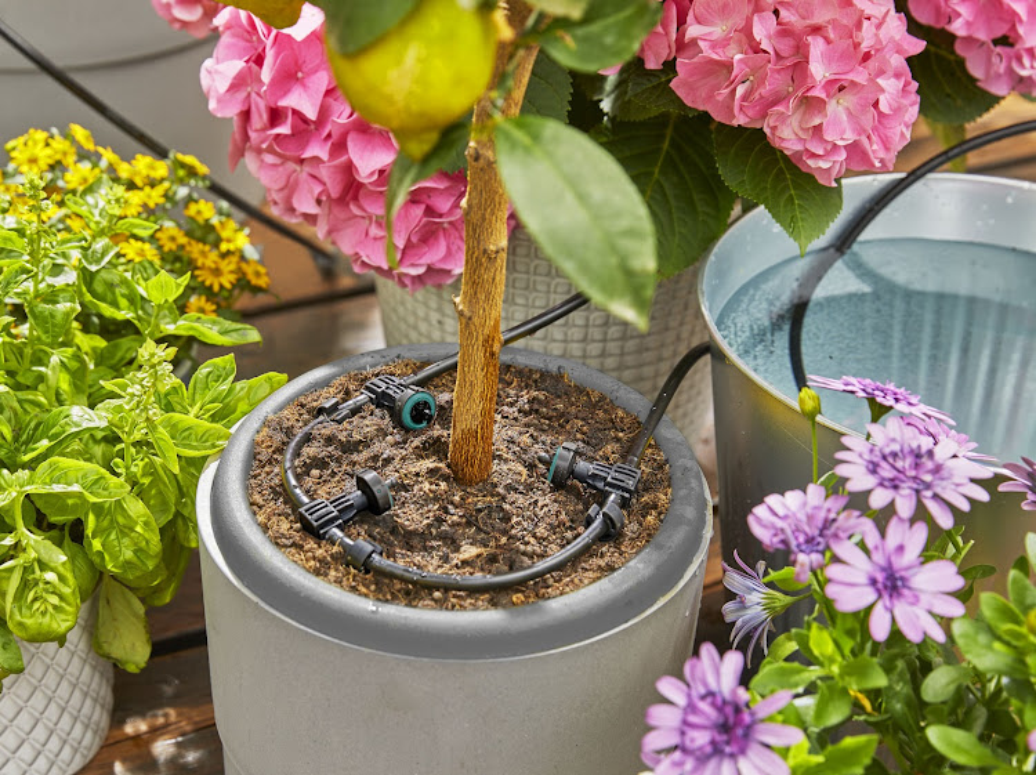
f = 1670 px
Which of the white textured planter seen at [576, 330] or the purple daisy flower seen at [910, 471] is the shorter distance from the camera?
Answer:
The purple daisy flower
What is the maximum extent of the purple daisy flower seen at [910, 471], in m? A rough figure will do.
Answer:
0.07 metres
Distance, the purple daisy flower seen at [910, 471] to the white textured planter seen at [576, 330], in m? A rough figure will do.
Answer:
0.42 metres
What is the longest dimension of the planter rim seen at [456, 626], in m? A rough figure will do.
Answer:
0.24 metres
